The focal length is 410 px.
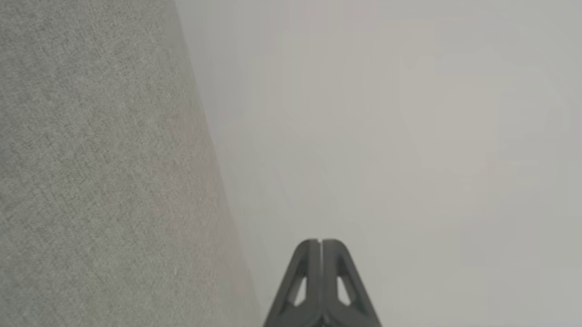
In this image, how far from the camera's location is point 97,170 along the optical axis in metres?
0.218

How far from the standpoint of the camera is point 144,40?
0.944ft

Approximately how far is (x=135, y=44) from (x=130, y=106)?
4.6cm

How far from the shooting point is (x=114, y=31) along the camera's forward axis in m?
0.249

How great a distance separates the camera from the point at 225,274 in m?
0.388

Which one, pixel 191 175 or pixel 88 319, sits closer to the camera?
pixel 88 319

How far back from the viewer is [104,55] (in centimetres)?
23.6

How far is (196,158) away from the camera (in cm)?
35.1

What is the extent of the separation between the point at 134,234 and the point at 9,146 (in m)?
0.093

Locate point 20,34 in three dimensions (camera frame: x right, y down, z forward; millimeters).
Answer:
(-111, -53, 177)

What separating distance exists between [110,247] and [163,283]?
0.064 m

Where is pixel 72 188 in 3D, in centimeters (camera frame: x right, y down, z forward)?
(-10.1, 1.2, 19.9)

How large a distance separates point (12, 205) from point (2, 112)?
0.119 ft

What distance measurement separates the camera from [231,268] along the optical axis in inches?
16.14

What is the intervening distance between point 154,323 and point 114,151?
110 millimetres

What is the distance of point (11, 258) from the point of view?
164 mm

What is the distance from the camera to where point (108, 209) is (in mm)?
224

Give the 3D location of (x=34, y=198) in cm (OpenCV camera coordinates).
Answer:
(-10.6, 1.5, 17.7)

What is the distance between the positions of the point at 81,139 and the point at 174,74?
138 mm
